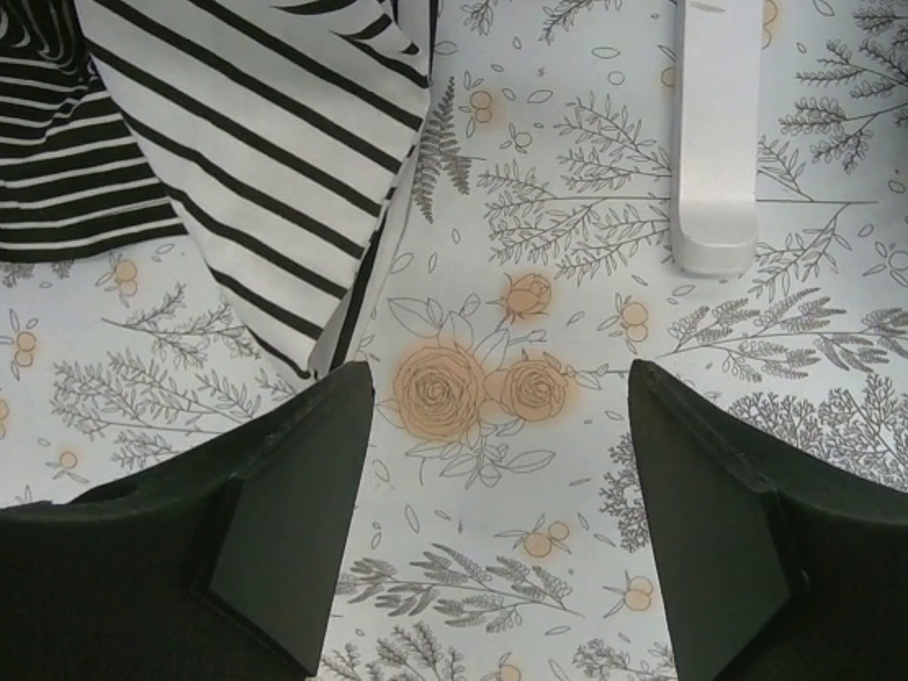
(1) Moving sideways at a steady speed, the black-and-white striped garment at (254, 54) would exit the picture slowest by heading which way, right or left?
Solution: right
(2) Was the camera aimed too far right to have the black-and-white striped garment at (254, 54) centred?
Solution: yes
